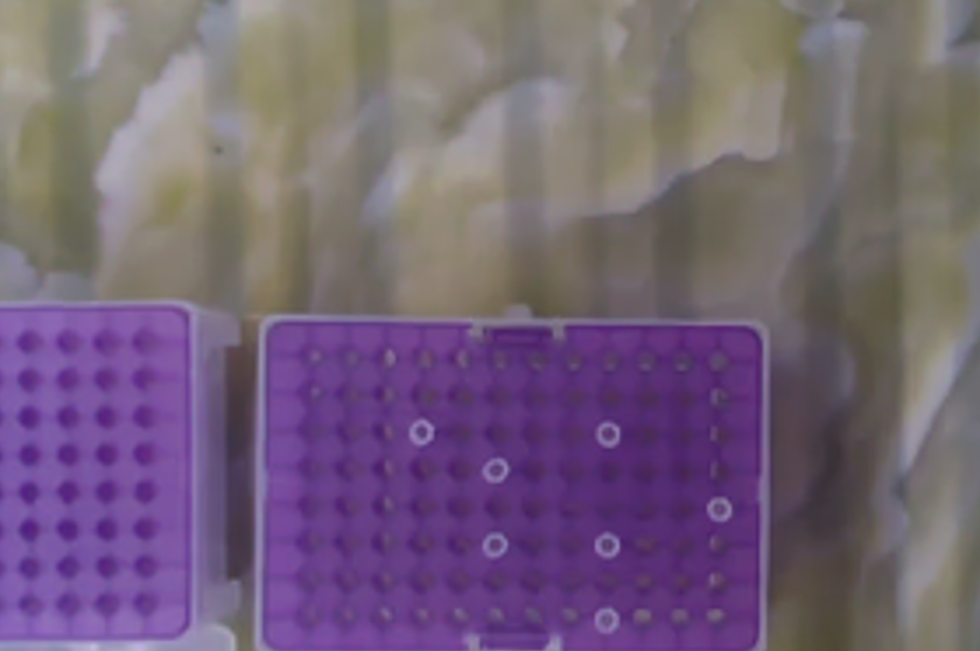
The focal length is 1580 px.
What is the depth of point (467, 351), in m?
0.379
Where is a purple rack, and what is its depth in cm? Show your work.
Pixel: (512, 467)
Opposite edges: (264, 486), (764, 486)
Size in pixels = 764 - 264 = 500 px
Physical size ~ 11.9 cm
Depth = focal length * physical size / size in pixels = 1580 * 11.9 / 500 = 37.6 cm
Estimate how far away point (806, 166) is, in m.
0.423
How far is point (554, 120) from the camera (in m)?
0.422
